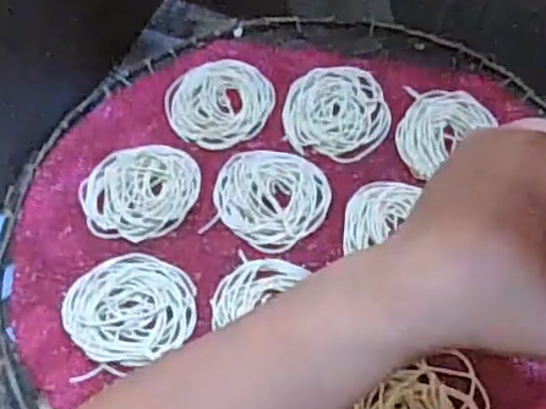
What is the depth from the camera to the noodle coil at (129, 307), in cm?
42.5
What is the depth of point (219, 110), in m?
0.509
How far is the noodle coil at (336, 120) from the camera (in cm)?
51.1
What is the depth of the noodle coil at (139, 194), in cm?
46.8
